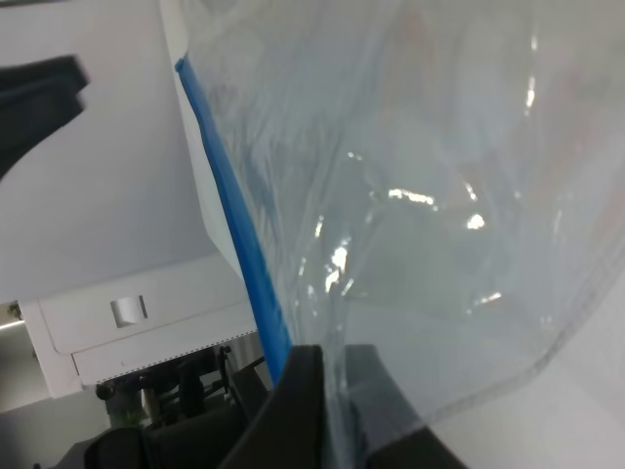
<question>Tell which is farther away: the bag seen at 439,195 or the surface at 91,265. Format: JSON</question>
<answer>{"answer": "surface at 91,265"}</answer>
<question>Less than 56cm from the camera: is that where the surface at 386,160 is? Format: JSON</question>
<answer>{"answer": true}</answer>
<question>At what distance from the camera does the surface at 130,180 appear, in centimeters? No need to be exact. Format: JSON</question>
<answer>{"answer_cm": 89}</answer>
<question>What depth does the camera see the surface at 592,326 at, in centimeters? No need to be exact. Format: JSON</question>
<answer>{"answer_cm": 22}</answer>
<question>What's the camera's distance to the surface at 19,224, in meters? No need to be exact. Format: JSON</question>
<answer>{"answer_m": 0.88}</answer>
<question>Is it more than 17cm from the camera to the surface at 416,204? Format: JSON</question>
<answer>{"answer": true}</answer>
